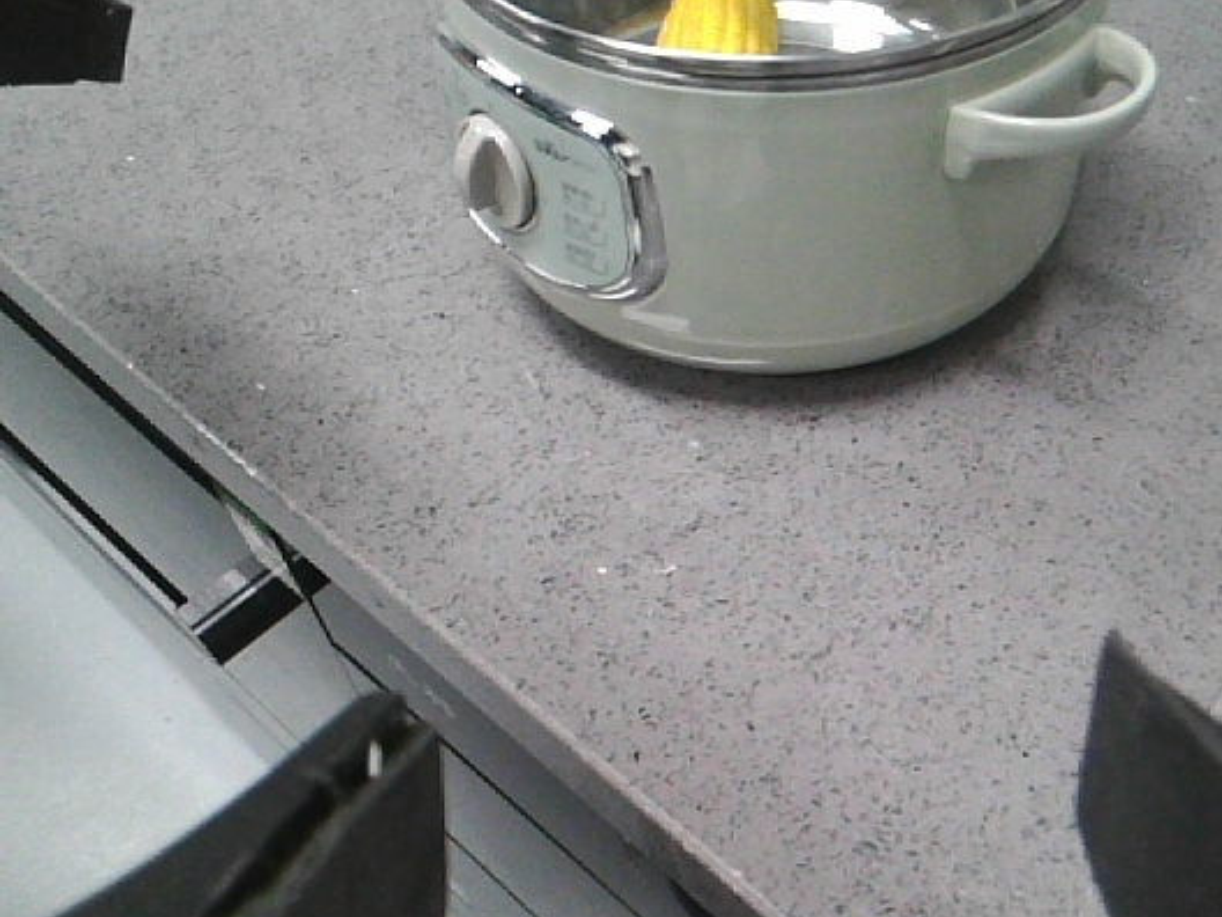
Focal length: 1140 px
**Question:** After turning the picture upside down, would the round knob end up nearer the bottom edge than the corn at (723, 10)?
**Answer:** no

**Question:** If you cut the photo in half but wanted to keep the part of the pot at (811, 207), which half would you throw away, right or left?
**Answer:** left

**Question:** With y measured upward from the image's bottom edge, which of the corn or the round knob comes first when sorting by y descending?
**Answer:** the corn

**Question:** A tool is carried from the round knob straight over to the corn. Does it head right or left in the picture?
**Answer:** right

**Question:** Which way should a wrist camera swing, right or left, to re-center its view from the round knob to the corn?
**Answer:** right

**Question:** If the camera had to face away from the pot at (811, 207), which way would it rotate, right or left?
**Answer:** left

